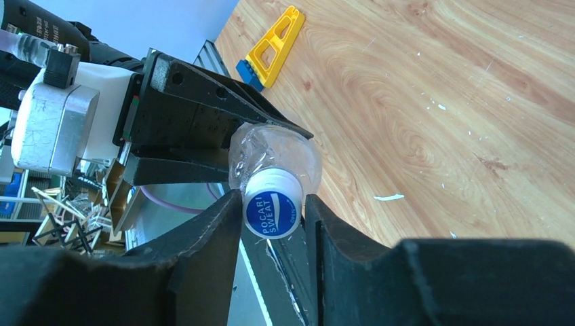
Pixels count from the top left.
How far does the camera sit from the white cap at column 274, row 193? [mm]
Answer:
138 mm
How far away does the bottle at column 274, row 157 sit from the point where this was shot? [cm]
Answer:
17.6 cm
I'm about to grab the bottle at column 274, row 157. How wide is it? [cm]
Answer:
6.1 cm
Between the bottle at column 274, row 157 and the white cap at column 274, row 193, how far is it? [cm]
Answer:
4.2 cm
